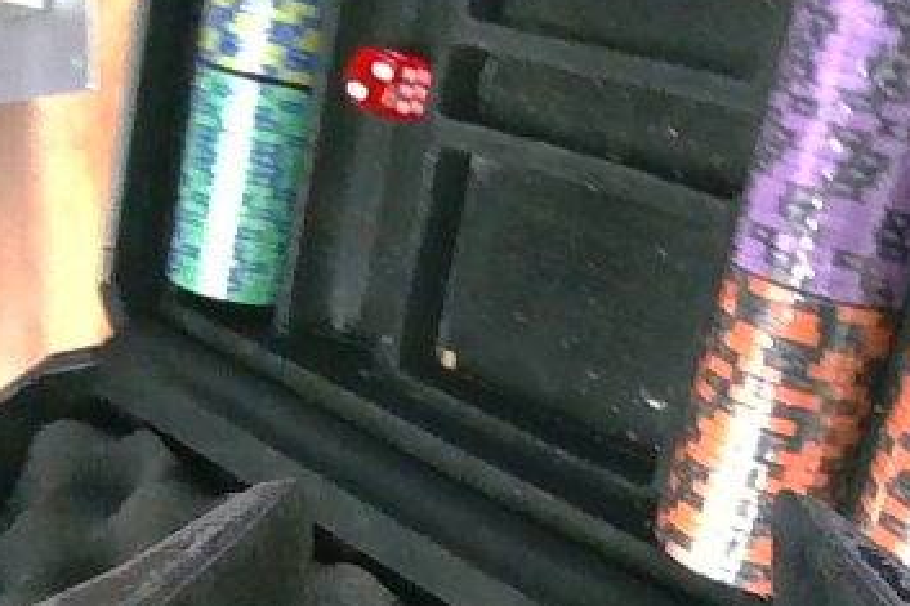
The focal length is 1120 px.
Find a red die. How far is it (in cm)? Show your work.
Location: (390, 78)
Endpoints: (345, 76), (429, 90)
Span in pixels = √((429 - 345)² + (90 - 76)²) = 85 px
Real span ≈ 2.5 cm
Distance from the camera = focal length · real span / span in pixels = 1120 · 2.5 / 85 = 32.9 cm
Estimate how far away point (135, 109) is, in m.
0.352
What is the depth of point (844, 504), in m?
0.242
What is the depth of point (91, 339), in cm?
43.8
